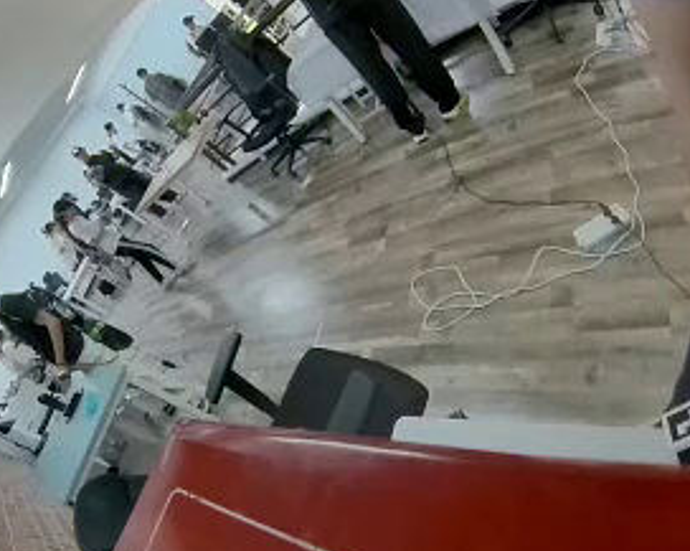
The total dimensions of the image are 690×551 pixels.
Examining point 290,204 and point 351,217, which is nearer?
point 351,217

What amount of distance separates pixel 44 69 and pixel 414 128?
3136 millimetres

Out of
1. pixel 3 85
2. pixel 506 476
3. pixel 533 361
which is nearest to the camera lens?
pixel 506 476

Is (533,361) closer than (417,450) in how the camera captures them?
No

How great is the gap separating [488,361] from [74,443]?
2.123 metres

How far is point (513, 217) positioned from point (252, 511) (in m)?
2.027

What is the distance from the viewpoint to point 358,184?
2.770m

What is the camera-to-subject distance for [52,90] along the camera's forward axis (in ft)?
9.235

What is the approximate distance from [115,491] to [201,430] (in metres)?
0.998

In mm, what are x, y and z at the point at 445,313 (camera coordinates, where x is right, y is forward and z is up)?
(445, 1803, -157)

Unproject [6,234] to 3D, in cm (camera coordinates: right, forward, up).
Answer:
(-329.7, 292.6, 65.7)

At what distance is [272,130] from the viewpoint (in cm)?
324.4

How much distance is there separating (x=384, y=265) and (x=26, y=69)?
340.3 cm

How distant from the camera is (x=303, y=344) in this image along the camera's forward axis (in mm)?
2127

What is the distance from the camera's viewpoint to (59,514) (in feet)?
3.479

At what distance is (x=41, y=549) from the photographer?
2.111 feet

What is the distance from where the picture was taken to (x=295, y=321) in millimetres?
2274

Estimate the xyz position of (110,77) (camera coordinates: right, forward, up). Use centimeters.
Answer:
(-239.3, 378.2, 245.5)

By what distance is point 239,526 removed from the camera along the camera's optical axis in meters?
0.105

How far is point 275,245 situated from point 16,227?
2768 millimetres

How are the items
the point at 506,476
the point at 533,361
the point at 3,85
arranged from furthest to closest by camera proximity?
the point at 3,85, the point at 533,361, the point at 506,476

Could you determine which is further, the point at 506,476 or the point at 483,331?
the point at 483,331

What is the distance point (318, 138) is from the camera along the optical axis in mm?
3359
